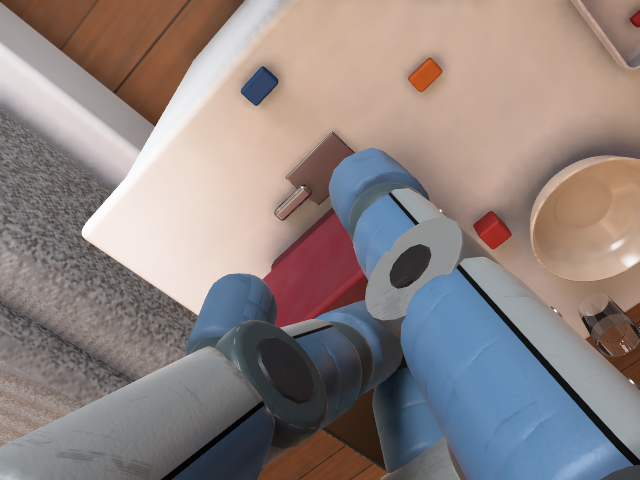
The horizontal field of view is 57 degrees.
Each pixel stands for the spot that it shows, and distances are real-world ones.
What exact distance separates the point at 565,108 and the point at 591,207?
0.406ft

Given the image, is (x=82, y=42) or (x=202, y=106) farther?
(x=82, y=42)

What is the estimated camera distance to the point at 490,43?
566 millimetres

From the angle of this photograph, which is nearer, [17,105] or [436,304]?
[436,304]

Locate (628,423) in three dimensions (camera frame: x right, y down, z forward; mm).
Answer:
(29, 17, 54)

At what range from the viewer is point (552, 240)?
2.186ft

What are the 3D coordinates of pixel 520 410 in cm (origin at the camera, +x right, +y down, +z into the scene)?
(2.1, 1.8, 6.1)

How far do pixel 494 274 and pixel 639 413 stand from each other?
3.0cm

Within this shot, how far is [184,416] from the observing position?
0.071 m

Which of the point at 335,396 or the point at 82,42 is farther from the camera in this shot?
the point at 82,42

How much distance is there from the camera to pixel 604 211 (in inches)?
25.97

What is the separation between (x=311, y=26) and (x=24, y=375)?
666mm

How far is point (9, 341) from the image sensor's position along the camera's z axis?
85.5 centimetres

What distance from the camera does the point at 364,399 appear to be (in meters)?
0.752

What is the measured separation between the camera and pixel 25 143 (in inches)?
41.73

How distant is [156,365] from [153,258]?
0.373 metres

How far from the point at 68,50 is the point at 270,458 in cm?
140.0

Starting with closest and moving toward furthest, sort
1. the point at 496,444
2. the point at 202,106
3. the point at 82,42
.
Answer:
the point at 496,444 → the point at 202,106 → the point at 82,42

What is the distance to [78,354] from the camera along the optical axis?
92.0cm

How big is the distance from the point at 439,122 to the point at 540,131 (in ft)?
0.358

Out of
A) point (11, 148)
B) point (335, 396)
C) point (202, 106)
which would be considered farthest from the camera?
point (11, 148)

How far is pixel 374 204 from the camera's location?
12.2cm

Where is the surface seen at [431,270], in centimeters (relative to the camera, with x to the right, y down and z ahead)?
(1.7, 0.5, 9.1)
